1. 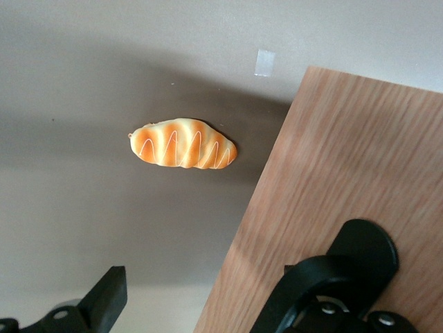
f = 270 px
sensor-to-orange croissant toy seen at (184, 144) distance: 317 millimeters.
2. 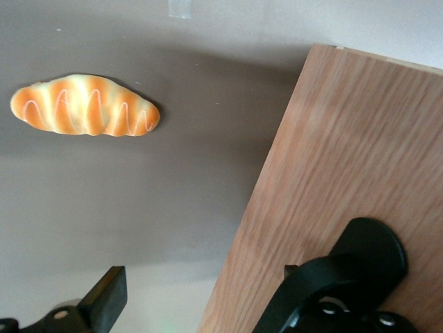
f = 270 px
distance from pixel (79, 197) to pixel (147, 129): 137 millimeters.
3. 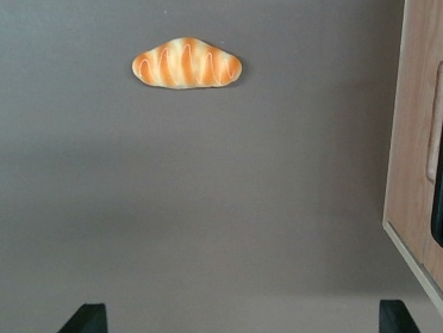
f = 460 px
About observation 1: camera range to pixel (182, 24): 293 millimeters.
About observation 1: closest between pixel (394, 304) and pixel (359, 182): Pixel (394, 304).
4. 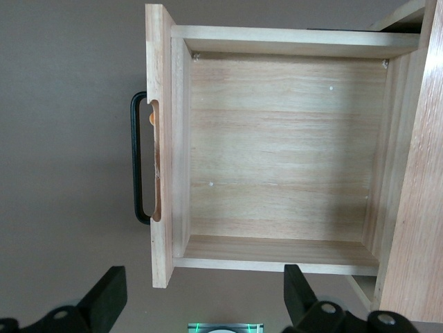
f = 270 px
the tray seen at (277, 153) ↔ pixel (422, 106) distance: 173 millimeters.
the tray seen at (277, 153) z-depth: 378 millimeters.
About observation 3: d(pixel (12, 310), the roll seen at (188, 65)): 443 millimeters.
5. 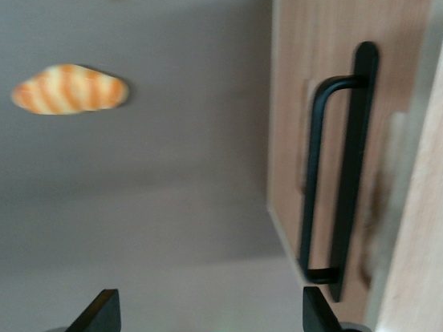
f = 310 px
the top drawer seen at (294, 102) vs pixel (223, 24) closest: The top drawer seen at (294, 102).
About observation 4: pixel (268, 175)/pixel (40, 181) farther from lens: Pixel (40, 181).
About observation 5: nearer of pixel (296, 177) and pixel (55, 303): Pixel (296, 177).
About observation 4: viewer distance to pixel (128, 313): 693 millimeters.
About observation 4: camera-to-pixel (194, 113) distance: 368 millimeters.
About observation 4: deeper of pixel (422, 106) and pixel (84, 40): Pixel (84, 40).
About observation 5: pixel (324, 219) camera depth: 291 millimeters.
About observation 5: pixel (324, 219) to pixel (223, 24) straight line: 290 millimeters.
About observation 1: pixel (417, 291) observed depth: 103 millimeters.
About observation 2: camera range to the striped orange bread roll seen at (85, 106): 260 millimeters.
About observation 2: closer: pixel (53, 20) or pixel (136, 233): Pixel (53, 20).
